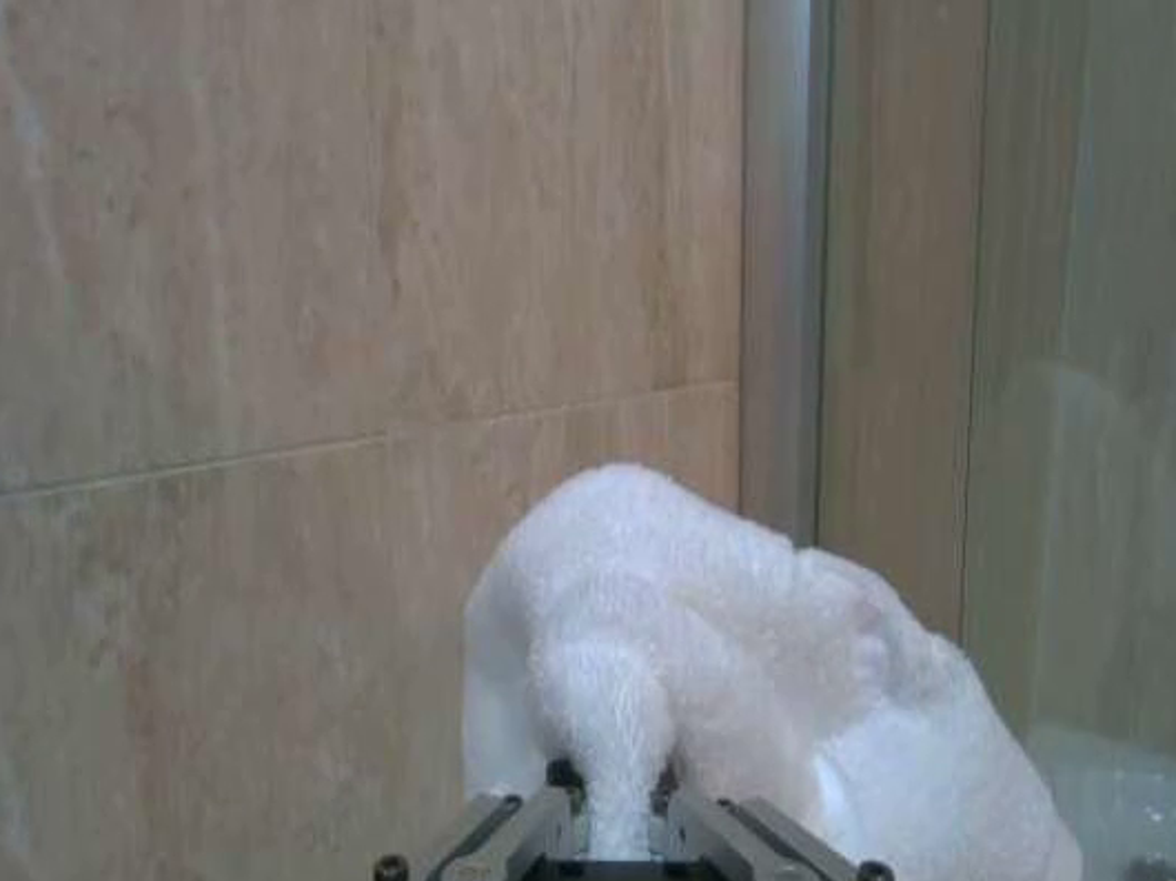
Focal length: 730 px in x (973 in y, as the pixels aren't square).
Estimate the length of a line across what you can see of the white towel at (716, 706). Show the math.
Physical size ≈ 19.8 cm
Opposite edges: (474, 595), (1079, 873)
Apparent size = √((1079 - 474)² + (873 - 595)²) = 666 px
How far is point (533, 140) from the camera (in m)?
0.318
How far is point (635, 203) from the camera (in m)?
0.365
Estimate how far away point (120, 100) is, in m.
0.214
